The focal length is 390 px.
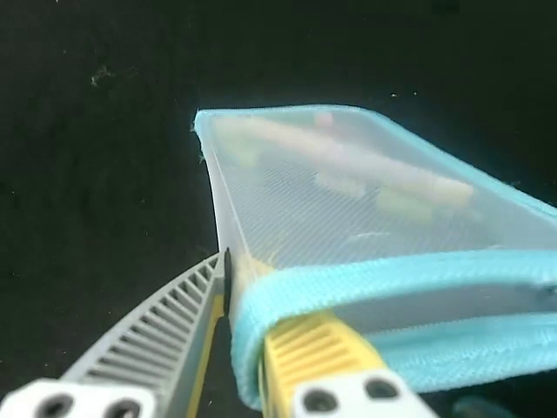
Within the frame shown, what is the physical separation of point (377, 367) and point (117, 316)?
0.23 meters

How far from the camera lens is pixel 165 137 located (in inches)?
12.08

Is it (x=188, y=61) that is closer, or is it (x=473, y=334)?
(x=473, y=334)

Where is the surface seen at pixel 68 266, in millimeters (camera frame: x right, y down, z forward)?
(-141, 44, 280)

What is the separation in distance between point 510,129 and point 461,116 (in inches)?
1.43

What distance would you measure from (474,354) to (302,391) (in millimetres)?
67

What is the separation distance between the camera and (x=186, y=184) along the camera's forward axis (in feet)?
0.97

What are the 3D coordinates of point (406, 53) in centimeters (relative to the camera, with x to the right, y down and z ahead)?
(10.9, -11.9, 31.5)

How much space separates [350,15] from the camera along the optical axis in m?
0.33

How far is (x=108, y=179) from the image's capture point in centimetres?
29.8

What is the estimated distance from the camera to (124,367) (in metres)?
0.08

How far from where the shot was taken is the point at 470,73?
1.015ft

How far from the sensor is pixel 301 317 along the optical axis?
0.317ft

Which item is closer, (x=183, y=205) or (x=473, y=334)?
(x=473, y=334)

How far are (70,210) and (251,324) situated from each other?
0.24 meters

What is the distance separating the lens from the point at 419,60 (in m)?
0.31

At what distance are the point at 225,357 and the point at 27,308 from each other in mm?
142

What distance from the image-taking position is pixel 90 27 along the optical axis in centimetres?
33.1

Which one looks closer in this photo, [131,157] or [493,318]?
[493,318]

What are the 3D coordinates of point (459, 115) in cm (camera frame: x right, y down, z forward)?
(14.3, -6.7, 30.0)

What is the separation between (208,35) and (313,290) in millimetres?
287
